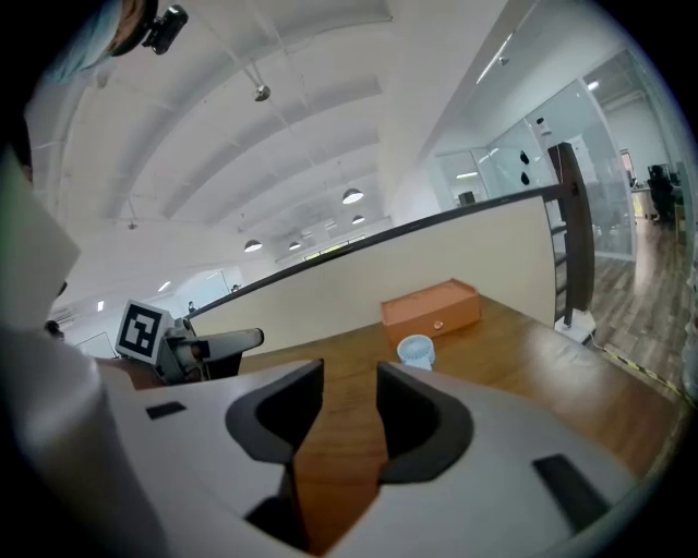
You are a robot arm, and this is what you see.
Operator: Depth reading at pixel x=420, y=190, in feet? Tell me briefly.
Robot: Somewhere near 10.0 ft.
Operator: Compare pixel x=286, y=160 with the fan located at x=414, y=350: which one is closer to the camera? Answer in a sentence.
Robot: The fan located at x=414, y=350 is closer.
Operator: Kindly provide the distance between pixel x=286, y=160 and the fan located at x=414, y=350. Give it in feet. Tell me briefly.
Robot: About 13.2 ft.
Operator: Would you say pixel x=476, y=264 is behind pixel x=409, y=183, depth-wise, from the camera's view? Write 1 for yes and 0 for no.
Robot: 0
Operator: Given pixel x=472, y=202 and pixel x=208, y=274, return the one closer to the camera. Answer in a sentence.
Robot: Pixel x=472, y=202 is closer to the camera.
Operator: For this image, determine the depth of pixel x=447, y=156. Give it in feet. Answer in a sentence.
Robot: I'd estimate 8.4 ft.
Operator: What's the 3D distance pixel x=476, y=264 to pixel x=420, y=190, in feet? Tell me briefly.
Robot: approx 10.9 ft
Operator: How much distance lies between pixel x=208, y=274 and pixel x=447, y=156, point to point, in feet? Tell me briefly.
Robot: approx 22.9 ft
